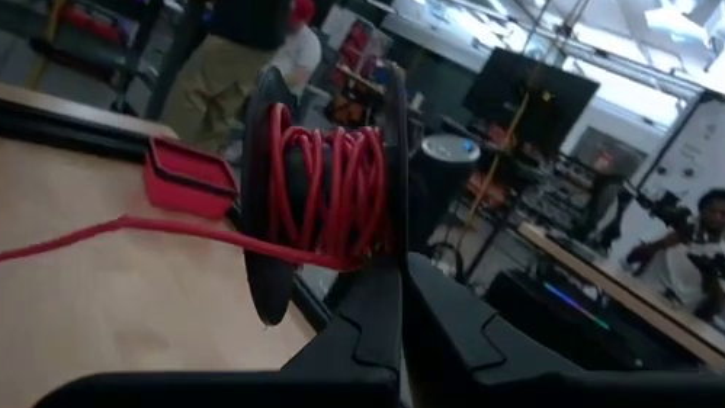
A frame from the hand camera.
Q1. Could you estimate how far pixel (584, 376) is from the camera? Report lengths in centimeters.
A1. About 3.6 centimeters

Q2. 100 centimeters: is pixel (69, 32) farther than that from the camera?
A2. Yes

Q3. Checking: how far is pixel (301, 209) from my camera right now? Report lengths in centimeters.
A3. About 11.5 centimeters

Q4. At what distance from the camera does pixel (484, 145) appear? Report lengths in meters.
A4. About 2.617 meters

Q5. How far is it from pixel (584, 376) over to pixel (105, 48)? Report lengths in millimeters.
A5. About 3247 millimeters

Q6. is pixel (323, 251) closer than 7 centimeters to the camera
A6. No

